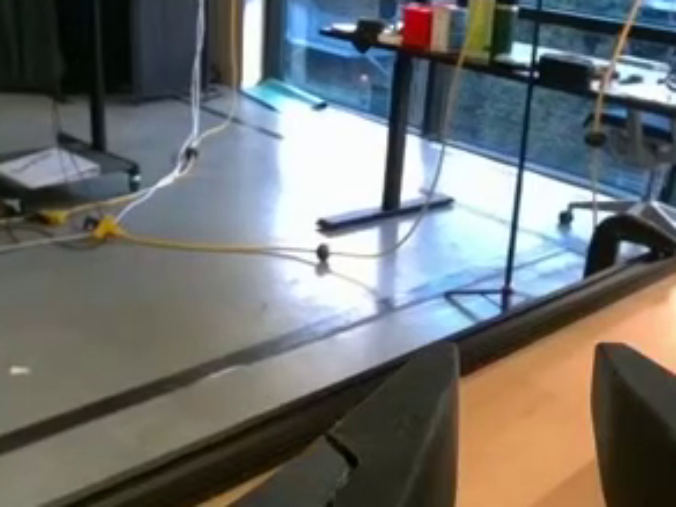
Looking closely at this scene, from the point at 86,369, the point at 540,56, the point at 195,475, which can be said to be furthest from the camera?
the point at 540,56

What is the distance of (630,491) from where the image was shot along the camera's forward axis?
8.5 cm

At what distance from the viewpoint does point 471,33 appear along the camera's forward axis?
2370 millimetres

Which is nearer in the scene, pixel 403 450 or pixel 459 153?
pixel 403 450

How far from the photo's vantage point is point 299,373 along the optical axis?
6.620 ft

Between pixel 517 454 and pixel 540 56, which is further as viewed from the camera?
pixel 540 56

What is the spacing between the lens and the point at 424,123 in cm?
386.9

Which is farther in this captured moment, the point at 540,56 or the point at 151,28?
the point at 151,28

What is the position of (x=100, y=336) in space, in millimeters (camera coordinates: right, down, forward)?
(-638, 227, 2147)

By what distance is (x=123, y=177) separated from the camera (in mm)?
3064

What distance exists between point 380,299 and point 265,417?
2.09m

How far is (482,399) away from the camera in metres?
0.44

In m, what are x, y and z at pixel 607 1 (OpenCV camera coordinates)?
(1.251, -1.172, 3.328)

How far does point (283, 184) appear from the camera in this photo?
3.44 metres

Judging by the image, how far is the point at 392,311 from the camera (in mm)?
2401

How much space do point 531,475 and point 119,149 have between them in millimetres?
3567

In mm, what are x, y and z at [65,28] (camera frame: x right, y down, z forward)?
(-1263, -1059, 3694)

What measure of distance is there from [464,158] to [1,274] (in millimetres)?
2262

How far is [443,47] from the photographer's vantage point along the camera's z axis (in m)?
2.43

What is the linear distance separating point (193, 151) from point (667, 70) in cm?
226.0

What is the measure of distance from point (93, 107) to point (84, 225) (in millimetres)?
744

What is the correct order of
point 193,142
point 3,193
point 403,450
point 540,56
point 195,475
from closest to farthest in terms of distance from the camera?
point 403,450
point 195,475
point 540,56
point 3,193
point 193,142

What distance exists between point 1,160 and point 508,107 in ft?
7.36
